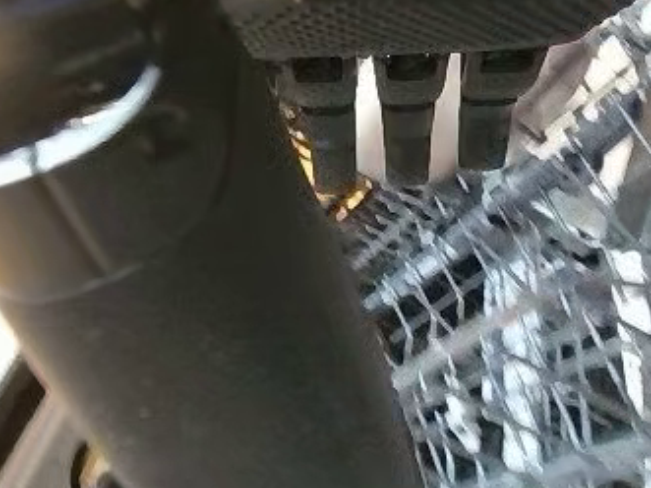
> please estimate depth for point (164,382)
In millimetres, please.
around 62 mm
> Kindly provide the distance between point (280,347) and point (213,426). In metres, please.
around 0.012 m
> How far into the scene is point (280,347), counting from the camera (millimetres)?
around 63 mm
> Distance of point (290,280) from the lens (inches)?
around 2.4 in
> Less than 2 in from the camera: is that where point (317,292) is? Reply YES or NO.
NO
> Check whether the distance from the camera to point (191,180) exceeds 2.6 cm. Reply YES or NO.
YES
